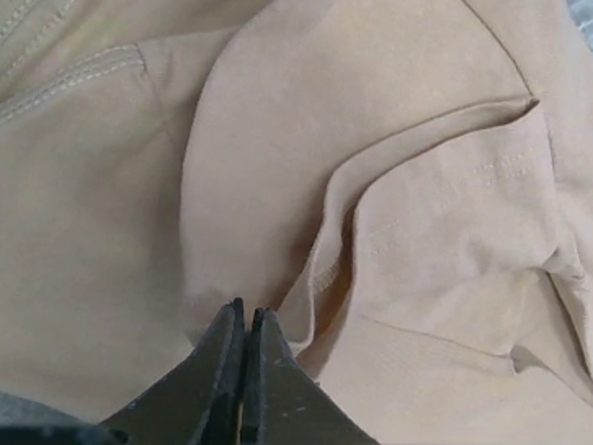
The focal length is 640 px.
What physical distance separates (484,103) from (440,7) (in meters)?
0.04

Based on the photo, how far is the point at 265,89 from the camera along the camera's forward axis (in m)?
0.21

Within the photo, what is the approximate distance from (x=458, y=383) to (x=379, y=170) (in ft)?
0.38

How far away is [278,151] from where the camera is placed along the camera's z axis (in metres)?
0.22

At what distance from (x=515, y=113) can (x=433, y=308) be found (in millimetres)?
85

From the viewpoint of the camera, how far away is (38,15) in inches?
7.28

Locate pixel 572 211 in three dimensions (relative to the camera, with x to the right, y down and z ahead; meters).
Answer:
(0.124, -0.005, 0.289)

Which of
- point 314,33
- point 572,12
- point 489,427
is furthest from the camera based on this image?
point 489,427

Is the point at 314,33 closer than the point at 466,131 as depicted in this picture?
Yes

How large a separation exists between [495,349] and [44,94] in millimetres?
220

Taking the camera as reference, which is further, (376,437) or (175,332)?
(376,437)

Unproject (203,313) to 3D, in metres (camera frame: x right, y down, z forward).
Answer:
(-0.033, 0.032, 0.225)

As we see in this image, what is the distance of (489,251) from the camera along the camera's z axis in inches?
10.22

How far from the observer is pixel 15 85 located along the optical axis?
18.7cm

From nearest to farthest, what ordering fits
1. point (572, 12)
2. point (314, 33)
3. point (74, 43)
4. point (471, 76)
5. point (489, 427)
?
1. point (74, 43)
2. point (314, 33)
3. point (471, 76)
4. point (572, 12)
5. point (489, 427)

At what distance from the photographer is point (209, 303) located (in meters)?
0.23

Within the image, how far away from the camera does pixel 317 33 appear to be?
0.712 feet

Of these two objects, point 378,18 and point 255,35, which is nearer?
point 255,35

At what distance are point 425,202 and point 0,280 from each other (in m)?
0.15

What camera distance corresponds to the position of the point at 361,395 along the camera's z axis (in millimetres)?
271

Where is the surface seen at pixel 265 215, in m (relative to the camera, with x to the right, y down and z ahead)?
(-0.011, -0.002, 0.224)

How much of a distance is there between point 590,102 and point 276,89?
145 millimetres

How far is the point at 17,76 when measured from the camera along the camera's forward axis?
0.610 ft
